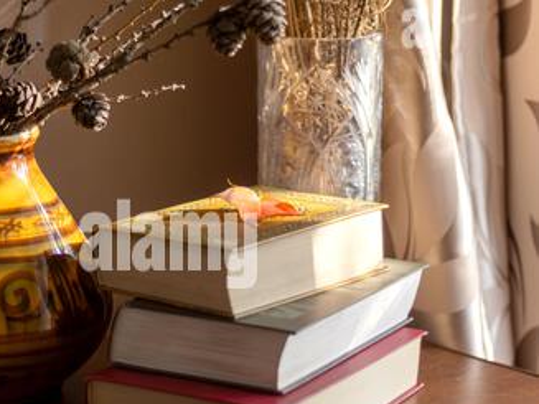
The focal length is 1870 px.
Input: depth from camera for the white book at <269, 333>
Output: Approx. 116 centimetres
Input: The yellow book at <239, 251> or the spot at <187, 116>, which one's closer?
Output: The yellow book at <239, 251>
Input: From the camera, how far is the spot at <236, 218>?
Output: Approx. 123 centimetres
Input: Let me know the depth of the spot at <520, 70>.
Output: Approx. 150 centimetres
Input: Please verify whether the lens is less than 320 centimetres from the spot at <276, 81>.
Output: Yes
